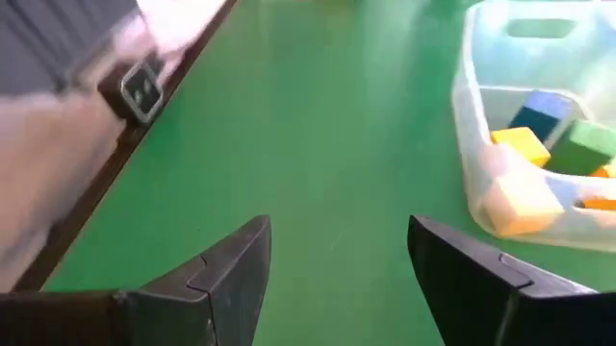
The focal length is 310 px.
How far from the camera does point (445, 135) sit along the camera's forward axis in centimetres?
28.5

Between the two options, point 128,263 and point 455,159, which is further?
point 455,159

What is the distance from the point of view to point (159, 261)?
224 mm

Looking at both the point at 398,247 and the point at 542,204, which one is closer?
the point at 542,204

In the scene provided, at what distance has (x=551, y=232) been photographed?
0.202 meters

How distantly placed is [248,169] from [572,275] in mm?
245

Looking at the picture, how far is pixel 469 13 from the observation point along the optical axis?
262 mm

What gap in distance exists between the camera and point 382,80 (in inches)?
13.49

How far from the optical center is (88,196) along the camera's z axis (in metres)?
0.264

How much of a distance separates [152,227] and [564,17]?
382 millimetres

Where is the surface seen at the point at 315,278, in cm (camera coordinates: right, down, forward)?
(0.0, 7.0, 21.1)

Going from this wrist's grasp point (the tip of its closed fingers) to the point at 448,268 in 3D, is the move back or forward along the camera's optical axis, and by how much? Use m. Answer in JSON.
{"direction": "back", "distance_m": 0.029}

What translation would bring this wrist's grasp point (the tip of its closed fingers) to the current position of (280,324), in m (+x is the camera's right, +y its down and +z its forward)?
(-0.032, 0.075, 0.085)

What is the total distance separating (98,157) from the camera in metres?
0.292

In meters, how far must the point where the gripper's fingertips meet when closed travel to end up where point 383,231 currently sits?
0.129

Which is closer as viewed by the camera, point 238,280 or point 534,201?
point 238,280

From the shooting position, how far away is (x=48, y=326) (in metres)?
0.037

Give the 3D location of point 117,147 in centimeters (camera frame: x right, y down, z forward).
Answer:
(-19.0, -2.5, 30.0)

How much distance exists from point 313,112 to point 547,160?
0.198 m

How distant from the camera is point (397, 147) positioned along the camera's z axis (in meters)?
0.279

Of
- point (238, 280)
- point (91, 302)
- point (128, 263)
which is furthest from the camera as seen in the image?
point (128, 263)

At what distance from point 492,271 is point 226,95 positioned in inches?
12.75

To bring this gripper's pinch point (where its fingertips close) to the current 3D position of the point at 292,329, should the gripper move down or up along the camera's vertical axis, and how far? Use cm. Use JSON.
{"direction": "down", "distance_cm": 7.7}

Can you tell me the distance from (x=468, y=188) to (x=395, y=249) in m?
0.078

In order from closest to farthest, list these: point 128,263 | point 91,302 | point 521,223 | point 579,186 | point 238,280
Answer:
1. point 91,302
2. point 238,280
3. point 579,186
4. point 521,223
5. point 128,263

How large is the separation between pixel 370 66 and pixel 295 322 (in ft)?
0.925

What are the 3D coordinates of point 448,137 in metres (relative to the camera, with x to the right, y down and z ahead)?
(0.121, -0.033, 0.283)
